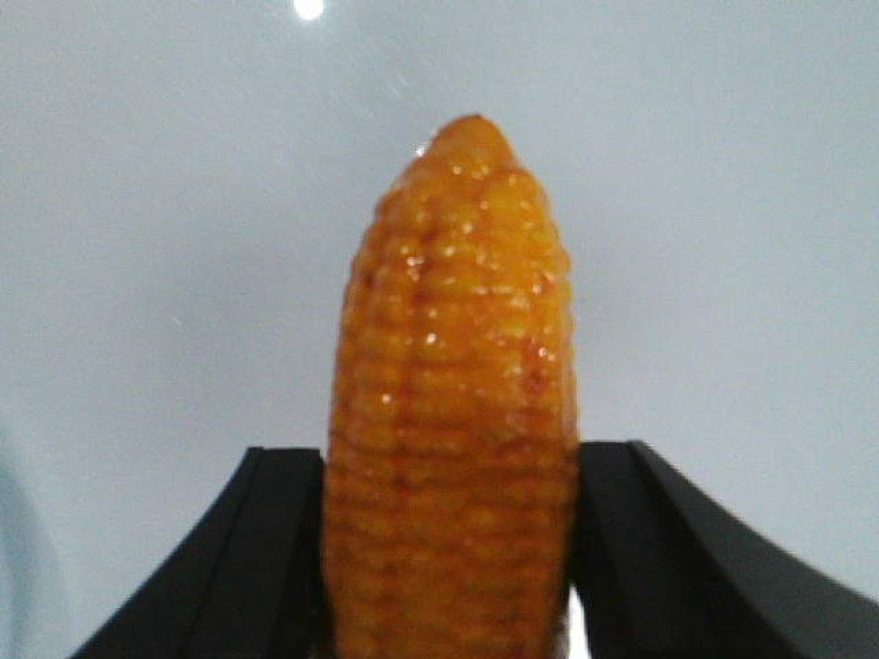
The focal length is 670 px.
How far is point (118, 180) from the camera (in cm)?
23.0
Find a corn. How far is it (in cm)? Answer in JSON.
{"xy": [449, 494], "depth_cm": 9.0}
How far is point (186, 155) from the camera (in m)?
0.229
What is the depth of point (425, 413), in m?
0.091
